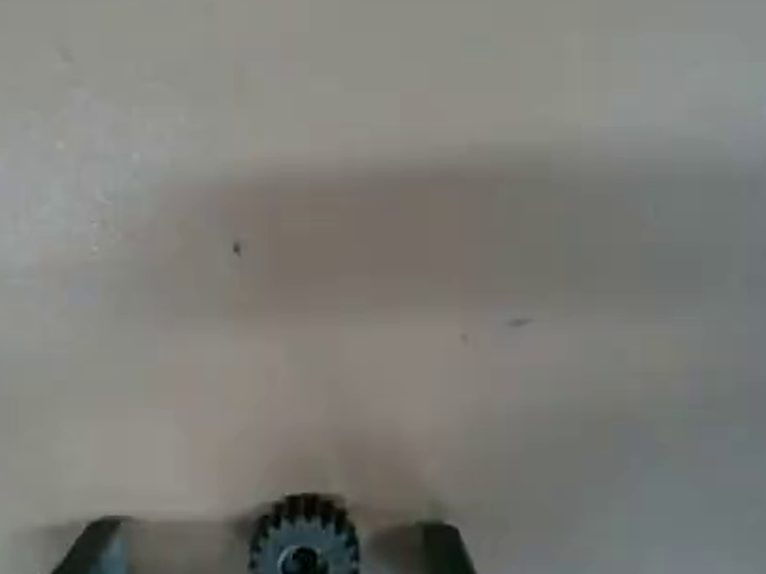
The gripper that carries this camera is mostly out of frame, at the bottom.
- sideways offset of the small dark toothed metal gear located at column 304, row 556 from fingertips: right 0.7 cm
